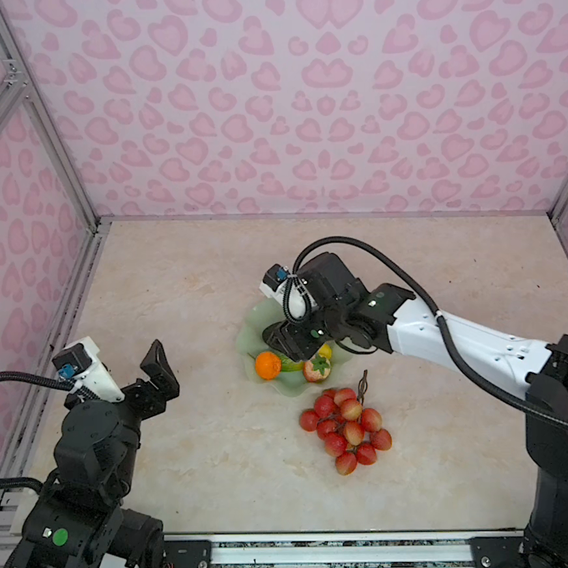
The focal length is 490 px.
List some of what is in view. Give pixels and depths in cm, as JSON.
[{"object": "left diagonal aluminium frame bar", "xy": [12, 90], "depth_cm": 90.4}]
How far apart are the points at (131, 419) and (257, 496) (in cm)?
32.3
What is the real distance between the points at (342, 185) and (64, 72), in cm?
64.9
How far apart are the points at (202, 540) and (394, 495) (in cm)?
31.9
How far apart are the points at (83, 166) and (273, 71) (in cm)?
51.3
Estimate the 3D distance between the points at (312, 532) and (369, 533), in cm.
9.1
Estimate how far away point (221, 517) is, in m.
0.805
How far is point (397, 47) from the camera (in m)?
0.949
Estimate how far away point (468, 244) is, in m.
1.182
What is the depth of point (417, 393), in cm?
93.7
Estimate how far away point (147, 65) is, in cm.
96.7
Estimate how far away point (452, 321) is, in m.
0.571
